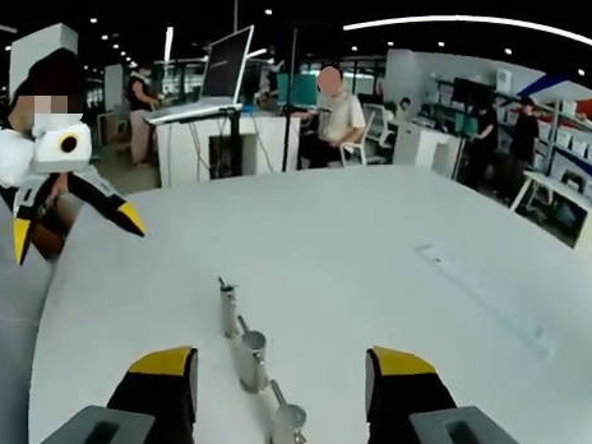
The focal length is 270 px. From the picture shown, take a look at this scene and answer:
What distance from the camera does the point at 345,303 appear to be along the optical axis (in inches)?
12.31

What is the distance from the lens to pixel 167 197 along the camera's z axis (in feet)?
1.792

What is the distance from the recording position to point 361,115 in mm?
2229

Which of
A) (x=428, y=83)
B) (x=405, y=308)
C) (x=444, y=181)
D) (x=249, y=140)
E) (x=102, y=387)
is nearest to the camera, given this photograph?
(x=102, y=387)

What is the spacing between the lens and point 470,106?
118.62 inches

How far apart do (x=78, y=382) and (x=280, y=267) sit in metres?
0.287

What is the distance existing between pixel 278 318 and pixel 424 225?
0.395 meters

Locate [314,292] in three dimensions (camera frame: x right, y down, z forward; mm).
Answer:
(24, 87, 326)

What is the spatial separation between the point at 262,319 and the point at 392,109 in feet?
14.736

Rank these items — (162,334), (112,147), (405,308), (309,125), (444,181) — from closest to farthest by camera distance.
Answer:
(162,334) < (405,308) < (444,181) < (309,125) < (112,147)

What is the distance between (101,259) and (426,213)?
65.6 centimetres

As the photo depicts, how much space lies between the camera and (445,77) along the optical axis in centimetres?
413.8

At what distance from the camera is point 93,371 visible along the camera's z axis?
0.175m

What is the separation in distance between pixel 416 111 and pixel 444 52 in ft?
4.813

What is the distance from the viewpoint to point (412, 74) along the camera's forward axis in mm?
4567

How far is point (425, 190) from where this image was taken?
0.744 m

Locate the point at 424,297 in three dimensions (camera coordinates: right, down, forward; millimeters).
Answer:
(176, 100, 329)

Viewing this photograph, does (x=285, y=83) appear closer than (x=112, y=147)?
Yes

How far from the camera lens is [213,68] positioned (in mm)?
808

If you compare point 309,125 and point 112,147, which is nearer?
point 309,125

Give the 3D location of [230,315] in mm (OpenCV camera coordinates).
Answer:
(-59, 86, 234)

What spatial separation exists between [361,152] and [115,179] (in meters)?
2.866

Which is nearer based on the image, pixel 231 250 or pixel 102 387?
pixel 102 387
